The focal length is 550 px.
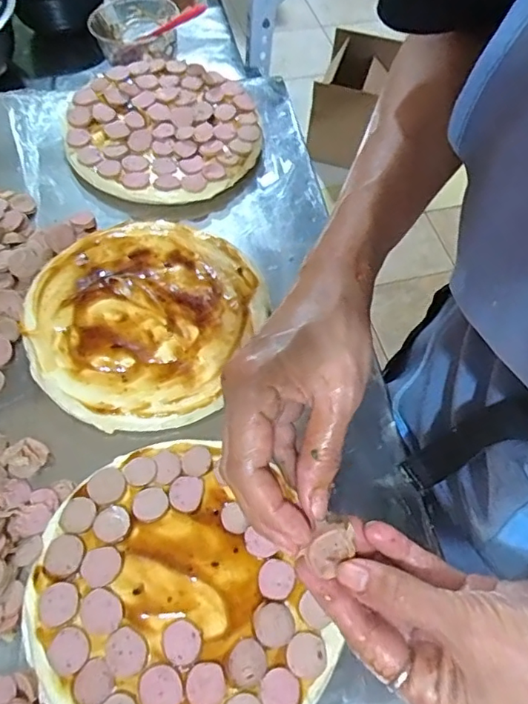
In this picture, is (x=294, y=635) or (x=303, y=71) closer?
(x=294, y=635)

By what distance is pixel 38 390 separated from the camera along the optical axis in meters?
0.44

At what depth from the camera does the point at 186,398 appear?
0.42 metres

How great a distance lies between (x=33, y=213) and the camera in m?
0.53

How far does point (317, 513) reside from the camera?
253 mm

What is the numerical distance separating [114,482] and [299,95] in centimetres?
190.0

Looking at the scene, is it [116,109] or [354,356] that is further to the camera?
[116,109]

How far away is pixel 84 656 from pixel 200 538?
96 mm

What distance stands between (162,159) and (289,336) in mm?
366

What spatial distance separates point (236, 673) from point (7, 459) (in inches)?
8.71

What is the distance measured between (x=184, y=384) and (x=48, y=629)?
0.612 ft

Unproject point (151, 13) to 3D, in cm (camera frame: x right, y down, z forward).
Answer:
(-15.2, -45.8, 73.8)

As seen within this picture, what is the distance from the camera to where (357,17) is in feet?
7.05

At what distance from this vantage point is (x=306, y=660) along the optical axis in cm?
33.3

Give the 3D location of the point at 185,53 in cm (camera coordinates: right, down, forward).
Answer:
(-10.9, -41.4, 75.6)

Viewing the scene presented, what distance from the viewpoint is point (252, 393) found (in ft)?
0.81

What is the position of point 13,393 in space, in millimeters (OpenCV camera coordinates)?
(-202, 34, 439)

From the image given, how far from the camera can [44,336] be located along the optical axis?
0.44 metres

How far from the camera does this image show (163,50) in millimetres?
697

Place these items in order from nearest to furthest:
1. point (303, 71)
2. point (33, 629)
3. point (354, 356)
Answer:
point (354, 356), point (33, 629), point (303, 71)

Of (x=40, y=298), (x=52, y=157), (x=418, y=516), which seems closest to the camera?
(x=418, y=516)

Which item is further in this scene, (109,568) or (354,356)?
(109,568)

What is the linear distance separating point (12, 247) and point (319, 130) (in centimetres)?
125.1
